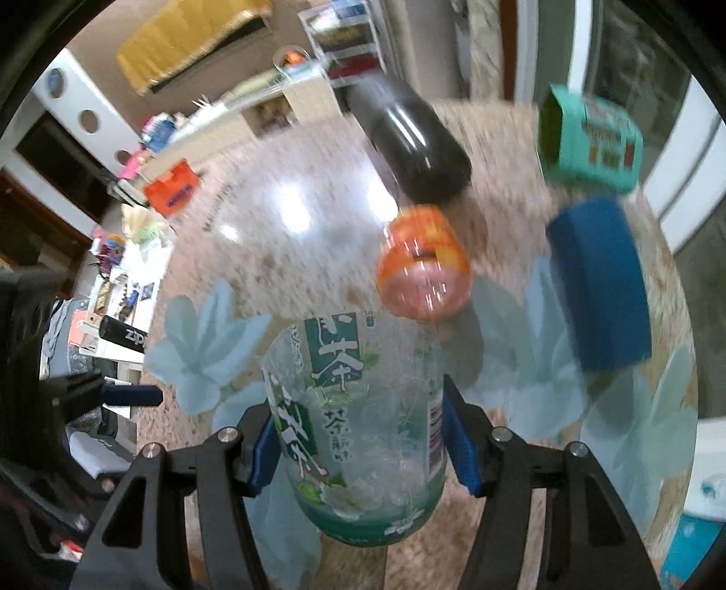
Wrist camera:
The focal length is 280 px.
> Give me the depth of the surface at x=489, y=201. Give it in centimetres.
The camera is 23.9 cm from the surface at x=489, y=201.
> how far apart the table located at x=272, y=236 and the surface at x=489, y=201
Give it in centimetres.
About 22.9 cm, straight-line.
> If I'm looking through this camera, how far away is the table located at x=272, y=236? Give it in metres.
I'd say 0.287 m.
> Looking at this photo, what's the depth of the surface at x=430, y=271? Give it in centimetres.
Its depth is about 16.8 cm.
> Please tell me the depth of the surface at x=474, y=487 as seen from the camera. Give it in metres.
That's 0.062 m.
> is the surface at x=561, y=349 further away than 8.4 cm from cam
yes
